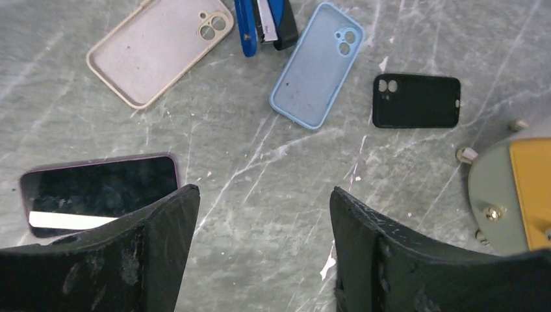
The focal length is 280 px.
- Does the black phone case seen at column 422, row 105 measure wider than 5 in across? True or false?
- False.
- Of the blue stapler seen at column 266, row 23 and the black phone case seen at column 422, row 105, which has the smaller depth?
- Out of the blue stapler seen at column 266, row 23 and the black phone case seen at column 422, row 105, closest to the camera is the blue stapler.
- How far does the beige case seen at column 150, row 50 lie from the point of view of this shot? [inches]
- The camera sees the beige case seen at column 150, row 50 at a depth of 11.9 in.
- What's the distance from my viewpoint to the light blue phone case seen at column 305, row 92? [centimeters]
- The light blue phone case seen at column 305, row 92 is at a depth of 35.8 cm.
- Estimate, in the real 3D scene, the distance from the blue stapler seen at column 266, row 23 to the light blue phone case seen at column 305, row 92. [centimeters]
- The 3D distance between the blue stapler seen at column 266, row 23 and the light blue phone case seen at column 305, row 92 comes to 9.4 cm.
